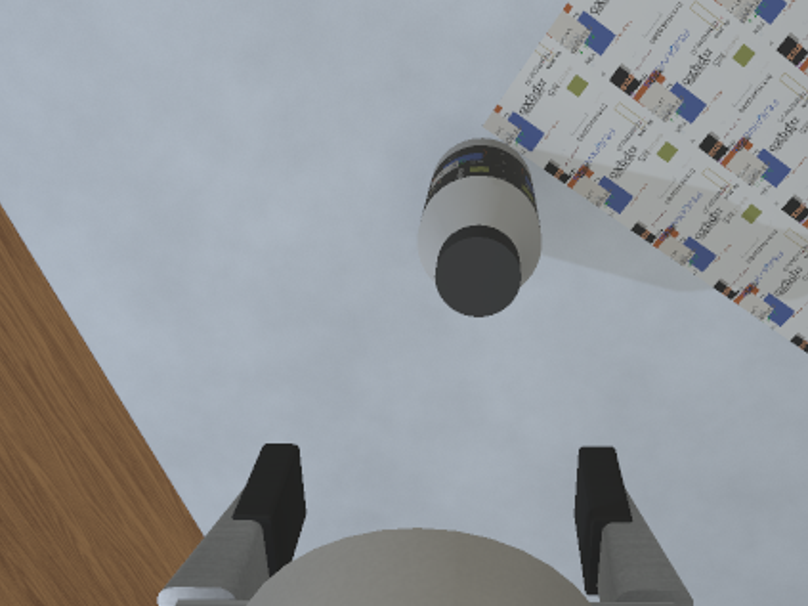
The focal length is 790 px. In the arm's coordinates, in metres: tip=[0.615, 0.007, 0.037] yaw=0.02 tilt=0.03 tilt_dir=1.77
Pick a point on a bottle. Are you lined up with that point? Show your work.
Bottle: at (480, 226)
Going straight down, the gripper lands at: (457, 299)
Error right in the picture ≈ 0.007 m
Error up in the picture ≈ 0.023 m
Picture right, in the arm's axes = (cos(yaw), sin(yaw)) = (cos(0.02), sin(0.02)) = (1.000, 0.020)
Picture up, in the arm's axes = (-sin(yaw), cos(yaw)) = (-0.020, 1.000)
Move = error right * picture right + error up * picture up = 0.007 * (1.000, 0.020) + 0.023 * (-0.020, 1.000) = (0.007, 0.023) m
Target = tip + move = (0.615, 0.007) + (0.007, 0.023) = (0.622, 0.030) m
Distance to move = sqrt(0.007^2 + 0.023^2) = 0.024 m
Lined up (within 0.02 m)? 0.024 >= 0.02, so no
